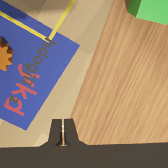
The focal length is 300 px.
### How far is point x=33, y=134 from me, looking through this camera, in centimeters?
31.0 cm

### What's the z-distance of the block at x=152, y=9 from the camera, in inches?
9.7 in

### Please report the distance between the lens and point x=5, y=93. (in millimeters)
288 mm

